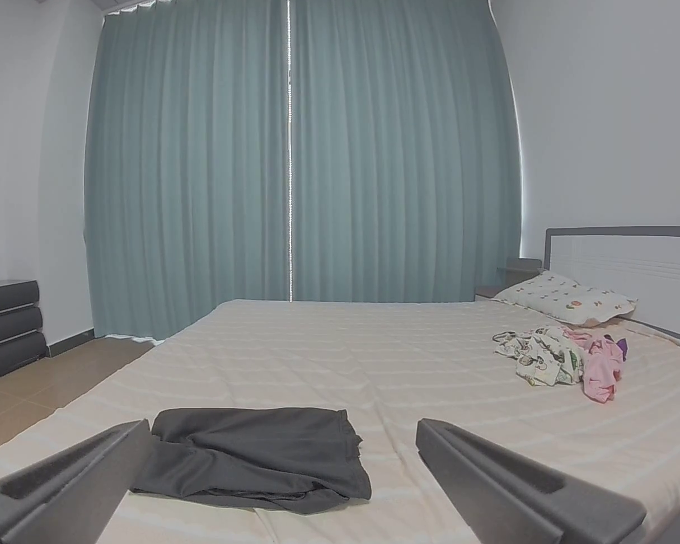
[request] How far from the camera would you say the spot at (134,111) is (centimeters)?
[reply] Roughly 170 centimetres.
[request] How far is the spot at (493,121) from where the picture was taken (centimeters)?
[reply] Roughly 199 centimetres.
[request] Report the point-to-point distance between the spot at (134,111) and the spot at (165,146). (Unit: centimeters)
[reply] Roughly 44 centimetres.
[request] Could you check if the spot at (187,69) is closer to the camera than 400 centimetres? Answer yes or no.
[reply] Yes.
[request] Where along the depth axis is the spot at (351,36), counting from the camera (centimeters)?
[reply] Roughly 183 centimetres.
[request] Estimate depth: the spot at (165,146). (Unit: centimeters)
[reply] Roughly 176 centimetres.
